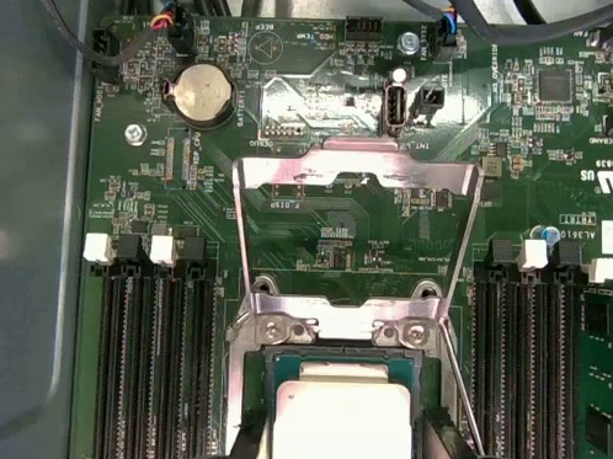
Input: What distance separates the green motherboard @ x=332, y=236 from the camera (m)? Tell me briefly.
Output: Roughly 0.167 m from the viewpoint.
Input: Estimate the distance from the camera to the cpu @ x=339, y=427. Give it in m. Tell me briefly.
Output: About 0.151 m from the camera.
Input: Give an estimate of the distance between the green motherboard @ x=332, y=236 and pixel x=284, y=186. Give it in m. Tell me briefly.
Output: Looks like 0.024 m.
